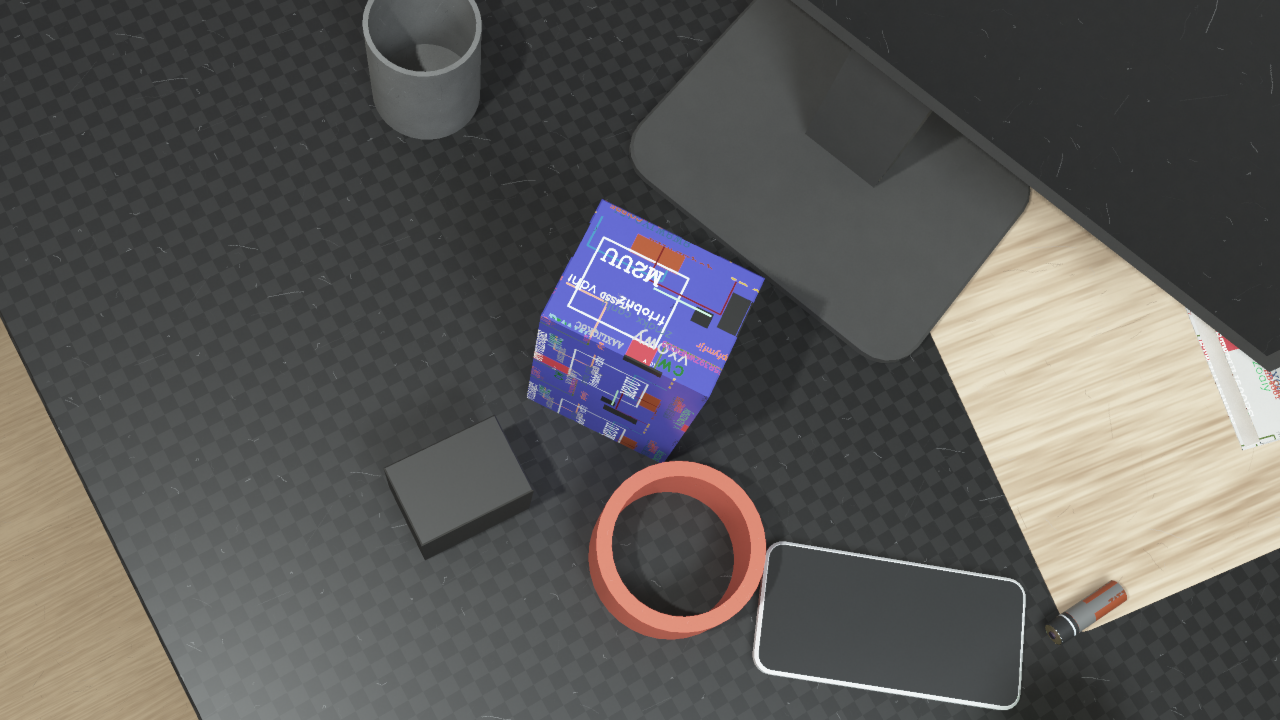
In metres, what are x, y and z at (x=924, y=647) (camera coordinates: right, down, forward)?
(0.162, 0.164, 0.755)

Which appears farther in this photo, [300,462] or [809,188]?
[809,188]

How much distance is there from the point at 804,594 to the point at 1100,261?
29.5cm

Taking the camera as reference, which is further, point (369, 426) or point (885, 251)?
point (885, 251)

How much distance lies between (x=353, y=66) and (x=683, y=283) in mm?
305

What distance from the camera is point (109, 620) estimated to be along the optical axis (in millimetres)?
1588

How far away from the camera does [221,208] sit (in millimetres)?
784

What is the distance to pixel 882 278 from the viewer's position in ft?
2.668

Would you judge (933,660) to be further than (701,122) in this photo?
No

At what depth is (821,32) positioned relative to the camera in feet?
2.809

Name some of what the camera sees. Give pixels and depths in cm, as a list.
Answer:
- phone (890, 626): 75.6 cm

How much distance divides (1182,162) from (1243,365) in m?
0.254

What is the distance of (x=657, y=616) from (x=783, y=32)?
1.269 ft

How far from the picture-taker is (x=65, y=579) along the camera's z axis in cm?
159.5

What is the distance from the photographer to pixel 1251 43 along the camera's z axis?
534mm

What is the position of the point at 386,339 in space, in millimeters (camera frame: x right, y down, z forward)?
(-148, -12, 775)

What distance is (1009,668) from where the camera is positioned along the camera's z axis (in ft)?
2.487

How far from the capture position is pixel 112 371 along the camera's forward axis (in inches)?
29.51
